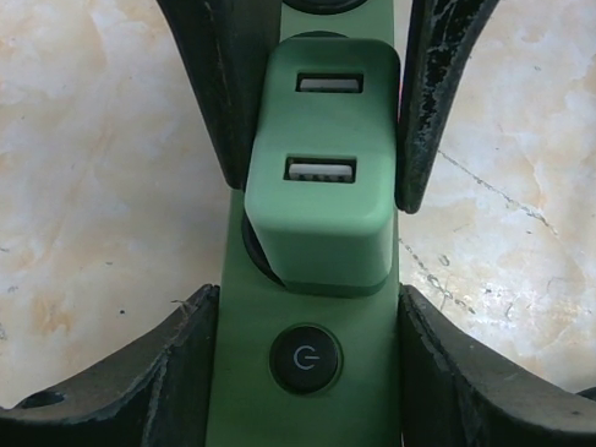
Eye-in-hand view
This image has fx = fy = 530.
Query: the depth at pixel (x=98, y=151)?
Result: 18.3 cm or so.
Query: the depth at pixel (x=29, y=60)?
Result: 19.9 cm or so.
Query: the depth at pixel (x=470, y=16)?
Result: 6.8 cm or so.
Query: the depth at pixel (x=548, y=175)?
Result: 17.7 cm or so.
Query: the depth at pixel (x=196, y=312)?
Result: 12.0 cm or so.
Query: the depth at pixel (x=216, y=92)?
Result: 8.7 cm or so.
